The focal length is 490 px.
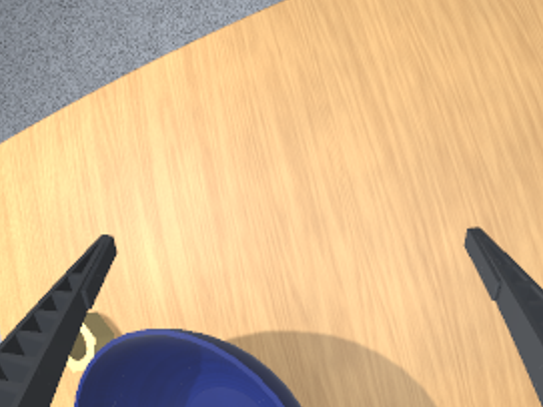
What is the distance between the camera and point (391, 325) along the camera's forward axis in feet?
0.836

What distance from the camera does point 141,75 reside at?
0.332 meters

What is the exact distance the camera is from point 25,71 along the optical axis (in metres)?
1.372

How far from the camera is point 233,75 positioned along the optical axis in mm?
301

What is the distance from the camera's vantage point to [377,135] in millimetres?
262

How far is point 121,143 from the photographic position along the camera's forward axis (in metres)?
0.336

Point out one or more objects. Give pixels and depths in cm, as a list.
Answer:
- nut (95, 341): 31.4 cm
